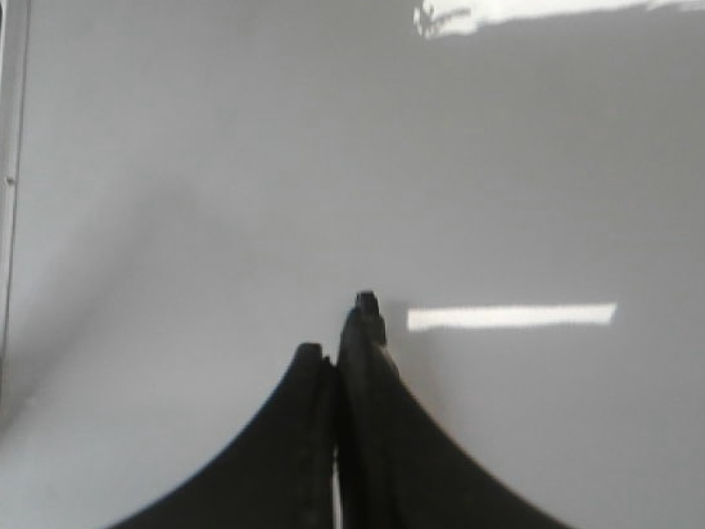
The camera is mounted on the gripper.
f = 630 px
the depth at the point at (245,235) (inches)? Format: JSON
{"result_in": 18.3}
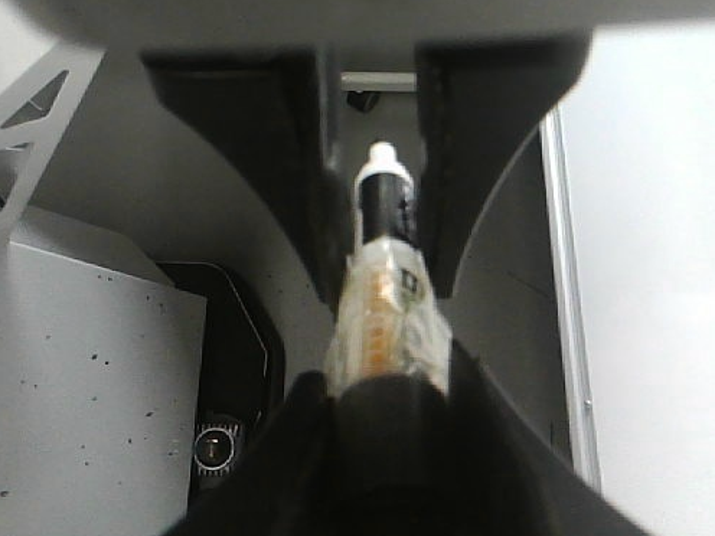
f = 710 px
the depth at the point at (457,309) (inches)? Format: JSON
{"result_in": 45.4}
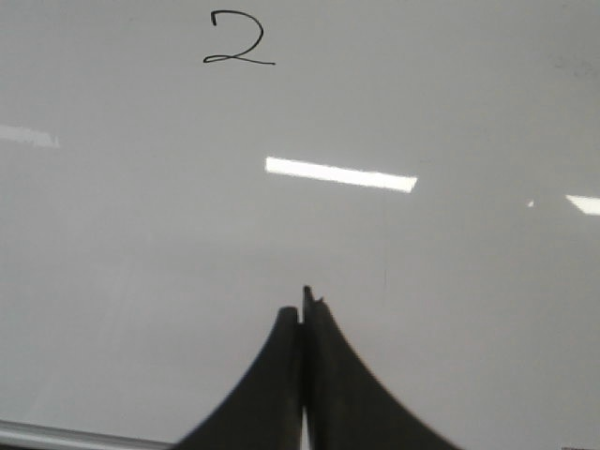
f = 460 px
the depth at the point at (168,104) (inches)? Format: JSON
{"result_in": 14.3}
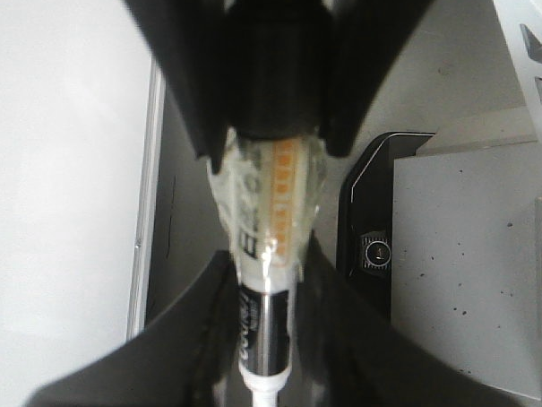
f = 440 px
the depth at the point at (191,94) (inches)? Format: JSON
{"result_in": 2.7}
